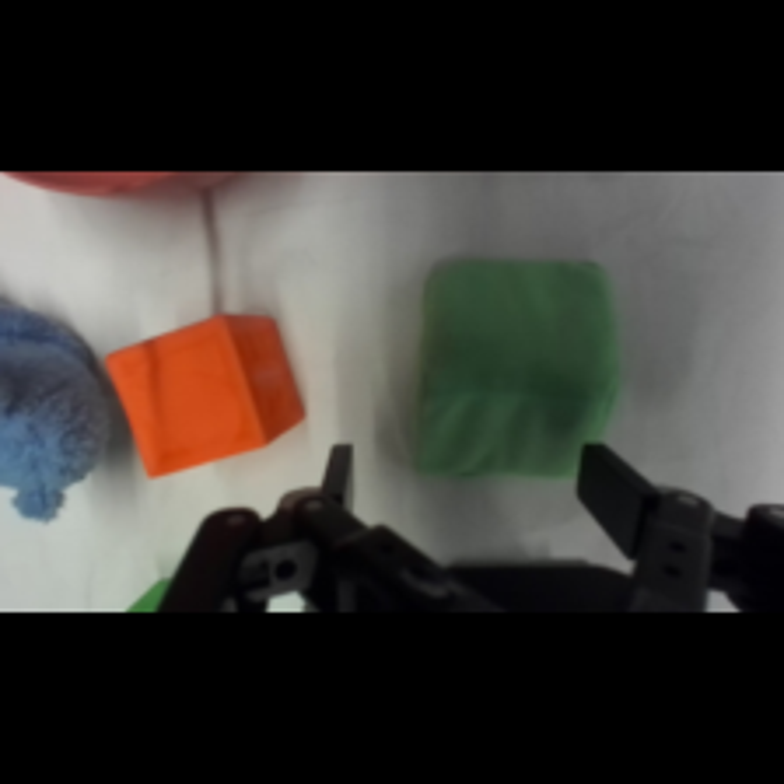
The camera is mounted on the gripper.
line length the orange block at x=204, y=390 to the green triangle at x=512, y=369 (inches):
4.8
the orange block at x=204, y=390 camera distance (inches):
6.7
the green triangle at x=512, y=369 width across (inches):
2.8
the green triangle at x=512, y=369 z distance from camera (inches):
6.1
